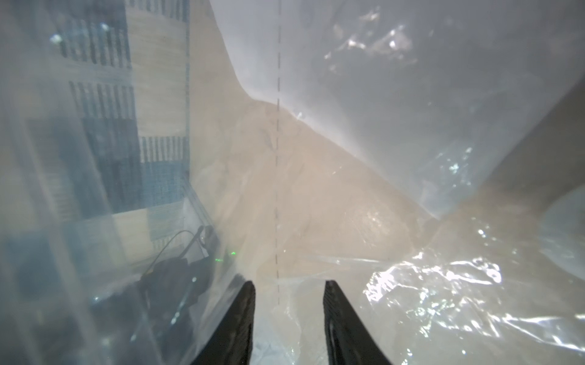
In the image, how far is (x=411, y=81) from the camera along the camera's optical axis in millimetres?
137

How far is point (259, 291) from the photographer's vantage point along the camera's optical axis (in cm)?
32.9

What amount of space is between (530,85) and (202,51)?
1.478ft

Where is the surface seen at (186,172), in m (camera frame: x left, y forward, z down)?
(0.300, 0.597, -0.022)

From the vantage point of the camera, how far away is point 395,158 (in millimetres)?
152

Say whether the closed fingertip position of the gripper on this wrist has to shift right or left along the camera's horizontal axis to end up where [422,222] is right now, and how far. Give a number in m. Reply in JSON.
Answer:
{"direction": "right", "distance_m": 0.094}

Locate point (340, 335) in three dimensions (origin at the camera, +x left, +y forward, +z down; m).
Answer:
(-0.018, 0.070, 0.050)

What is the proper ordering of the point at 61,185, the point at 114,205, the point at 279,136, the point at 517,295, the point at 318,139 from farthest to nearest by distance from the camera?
1. the point at 114,205
2. the point at 61,185
3. the point at 279,136
4. the point at 318,139
5. the point at 517,295

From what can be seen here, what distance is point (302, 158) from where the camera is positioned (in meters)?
0.224

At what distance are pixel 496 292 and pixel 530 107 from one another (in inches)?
3.81

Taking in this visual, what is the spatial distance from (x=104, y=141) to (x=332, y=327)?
24.68 inches

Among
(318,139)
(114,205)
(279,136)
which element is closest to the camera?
(318,139)

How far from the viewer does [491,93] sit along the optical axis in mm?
110

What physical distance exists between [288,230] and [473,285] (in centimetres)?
17.5

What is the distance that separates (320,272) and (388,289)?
0.074m

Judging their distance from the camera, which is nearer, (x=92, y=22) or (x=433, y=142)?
(x=433, y=142)

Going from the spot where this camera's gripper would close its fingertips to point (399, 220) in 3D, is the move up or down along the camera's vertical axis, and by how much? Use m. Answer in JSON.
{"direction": "up", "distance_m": 0.022}

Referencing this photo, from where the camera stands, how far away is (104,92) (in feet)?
1.474

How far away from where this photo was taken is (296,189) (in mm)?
237

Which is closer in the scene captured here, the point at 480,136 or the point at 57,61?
the point at 480,136

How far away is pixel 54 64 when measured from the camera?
1.279 ft

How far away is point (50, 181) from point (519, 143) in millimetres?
737

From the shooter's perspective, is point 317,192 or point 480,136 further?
point 317,192

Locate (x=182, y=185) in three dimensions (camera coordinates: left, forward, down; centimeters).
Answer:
(32.1, 61.7, 1.3)

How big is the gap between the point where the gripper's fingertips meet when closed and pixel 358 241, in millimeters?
110

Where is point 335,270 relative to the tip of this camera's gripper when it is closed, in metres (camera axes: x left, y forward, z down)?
(-0.048, 0.116, 0.036)

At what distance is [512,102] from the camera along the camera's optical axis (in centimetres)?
10.5
